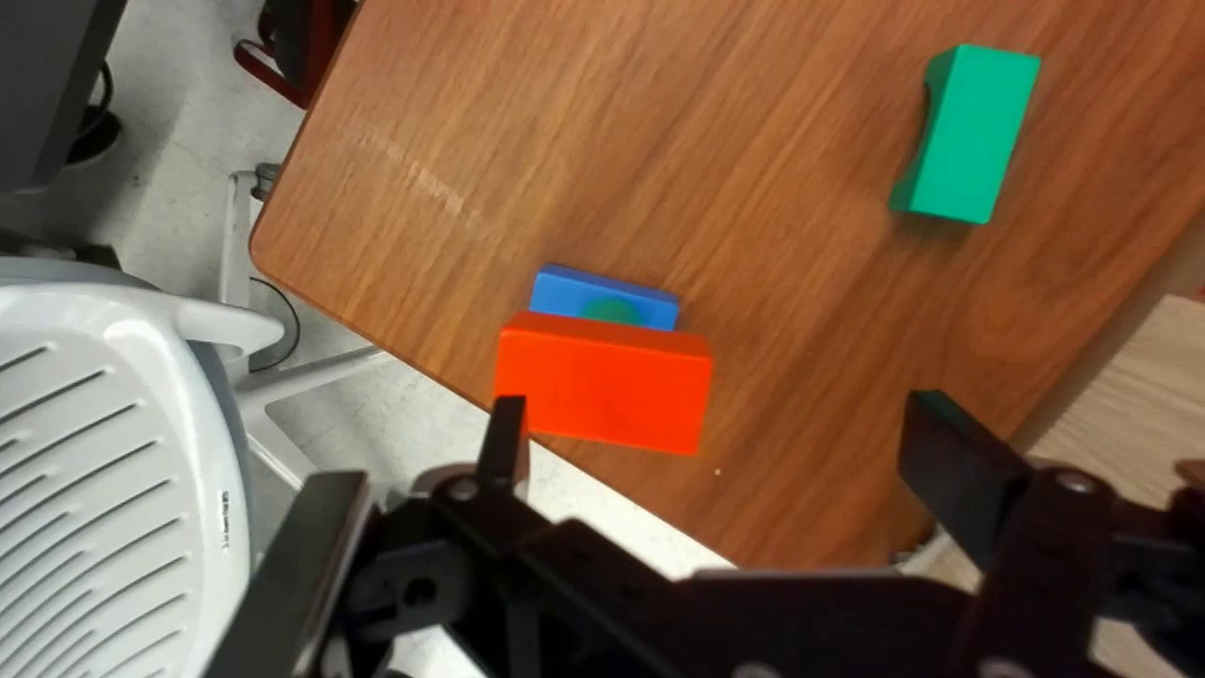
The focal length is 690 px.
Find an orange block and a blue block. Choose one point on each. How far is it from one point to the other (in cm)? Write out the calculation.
Orange block: at (603, 385), depth ≈ 21.8 cm
Blue block: at (562, 295), depth ≈ 27.4 cm
Offset in the image plane ≈ 3.6 cm
Depth offset = 27.4 - 21.8 = 5.6 cm
Straight-line distance = √(offset in the image plane² + depth offset²) = √(3.6² + 5.6²) = 6.7 cm
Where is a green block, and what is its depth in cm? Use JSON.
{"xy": [973, 136], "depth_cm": 24.8}
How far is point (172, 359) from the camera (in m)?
0.617
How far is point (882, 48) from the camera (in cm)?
27.1
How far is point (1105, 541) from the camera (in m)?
0.095
